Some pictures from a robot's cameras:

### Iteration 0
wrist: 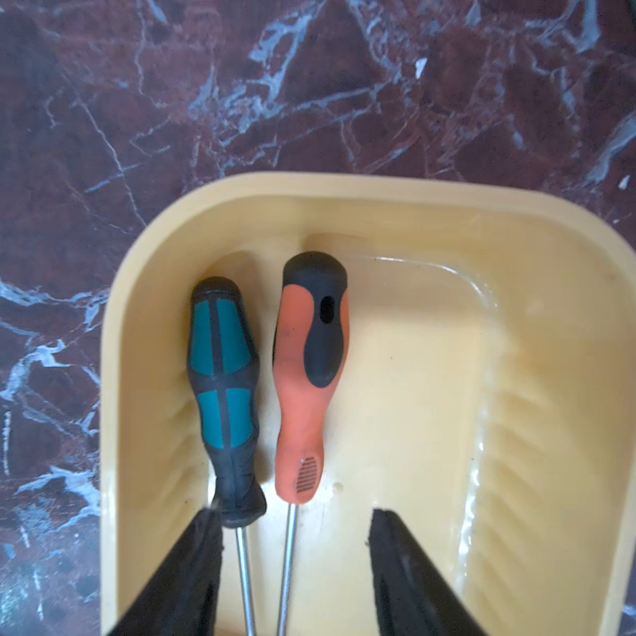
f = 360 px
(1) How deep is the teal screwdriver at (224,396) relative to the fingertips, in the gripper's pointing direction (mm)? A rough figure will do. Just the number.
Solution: 53
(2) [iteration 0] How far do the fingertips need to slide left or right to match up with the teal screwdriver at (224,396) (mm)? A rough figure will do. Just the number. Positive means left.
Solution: 29

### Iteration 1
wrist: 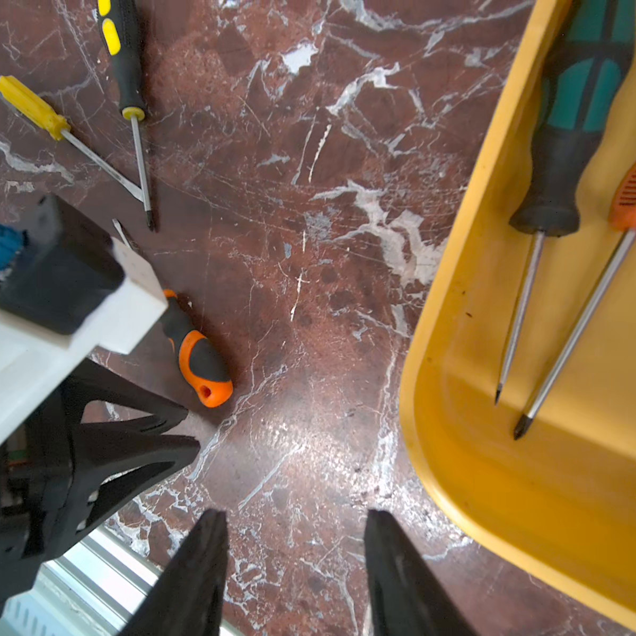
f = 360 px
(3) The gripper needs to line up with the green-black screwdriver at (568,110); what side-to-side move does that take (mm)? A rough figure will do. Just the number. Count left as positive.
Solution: -109

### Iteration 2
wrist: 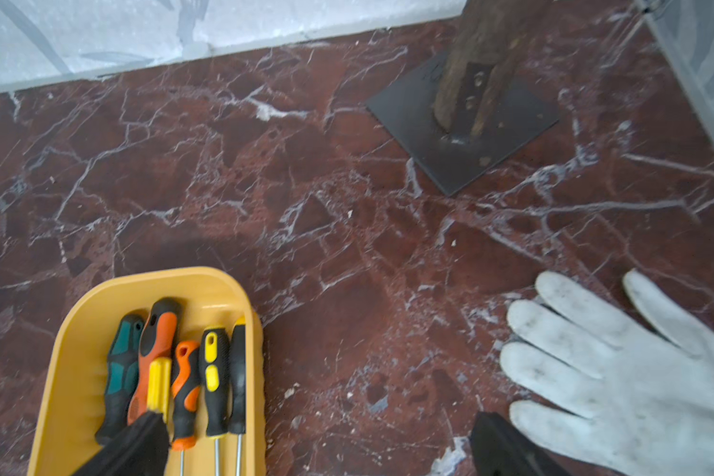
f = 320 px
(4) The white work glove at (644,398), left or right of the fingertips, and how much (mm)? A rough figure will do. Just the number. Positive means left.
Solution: -241
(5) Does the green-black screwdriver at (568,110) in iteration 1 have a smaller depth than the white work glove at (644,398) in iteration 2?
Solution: Yes
